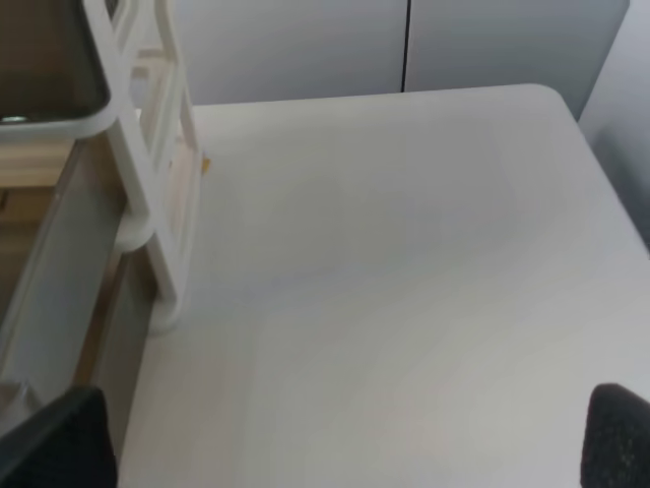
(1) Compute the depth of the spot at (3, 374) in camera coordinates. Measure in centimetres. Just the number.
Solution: 25.1
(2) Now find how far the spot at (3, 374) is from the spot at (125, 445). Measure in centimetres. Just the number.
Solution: 17.9
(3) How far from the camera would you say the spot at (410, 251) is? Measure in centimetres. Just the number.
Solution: 51.9
